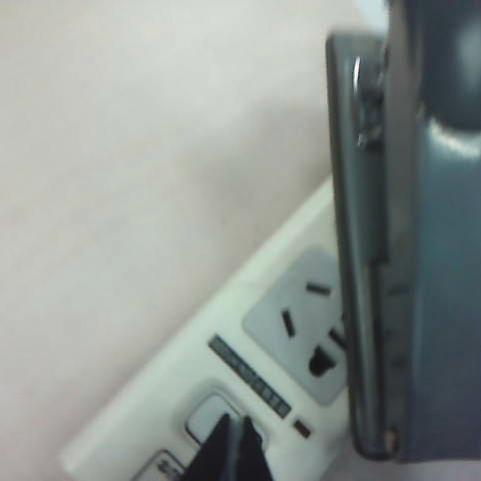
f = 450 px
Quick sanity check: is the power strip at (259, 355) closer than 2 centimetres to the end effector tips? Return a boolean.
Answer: False
